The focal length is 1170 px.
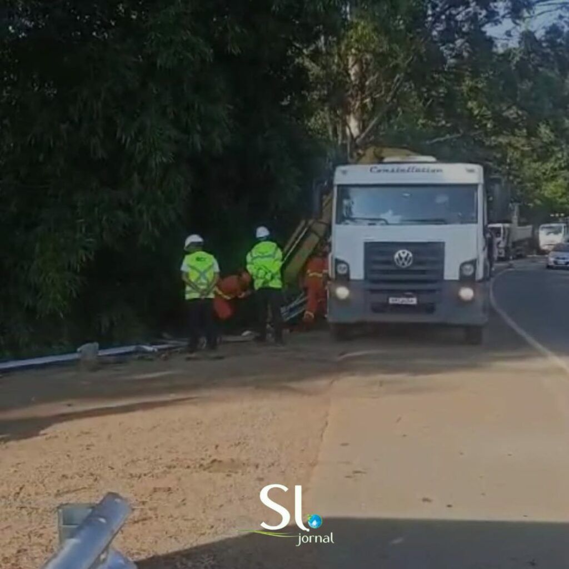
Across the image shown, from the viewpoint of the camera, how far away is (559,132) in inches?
1462

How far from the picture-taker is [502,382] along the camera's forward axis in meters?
12.6

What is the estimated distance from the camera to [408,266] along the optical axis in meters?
17.0

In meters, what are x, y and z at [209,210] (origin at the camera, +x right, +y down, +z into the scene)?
(-1.33, -1.32, 20.75)

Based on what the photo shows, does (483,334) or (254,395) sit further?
(483,334)

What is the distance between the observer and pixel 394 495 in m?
7.31

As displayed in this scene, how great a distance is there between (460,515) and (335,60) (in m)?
22.9

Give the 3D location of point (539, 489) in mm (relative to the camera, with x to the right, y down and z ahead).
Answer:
(1655, 1331, 7559)

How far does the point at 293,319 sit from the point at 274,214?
90.4 inches

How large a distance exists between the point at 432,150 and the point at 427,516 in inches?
1130

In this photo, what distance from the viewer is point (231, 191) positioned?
20984 millimetres

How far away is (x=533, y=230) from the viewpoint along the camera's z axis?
7525cm

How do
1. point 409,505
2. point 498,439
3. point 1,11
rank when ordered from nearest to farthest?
point 409,505, point 498,439, point 1,11

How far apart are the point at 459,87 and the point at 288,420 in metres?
24.9

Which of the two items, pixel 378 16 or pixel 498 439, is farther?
pixel 378 16

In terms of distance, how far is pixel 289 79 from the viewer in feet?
69.5

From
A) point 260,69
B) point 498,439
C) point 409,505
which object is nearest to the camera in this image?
point 409,505

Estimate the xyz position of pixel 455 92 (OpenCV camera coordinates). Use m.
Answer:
(4.91, -5.51, 33.47)

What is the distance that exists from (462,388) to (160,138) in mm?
6619

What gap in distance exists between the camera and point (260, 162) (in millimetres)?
20141

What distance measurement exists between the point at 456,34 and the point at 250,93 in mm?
14089

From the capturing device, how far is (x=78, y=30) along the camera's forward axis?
703 inches
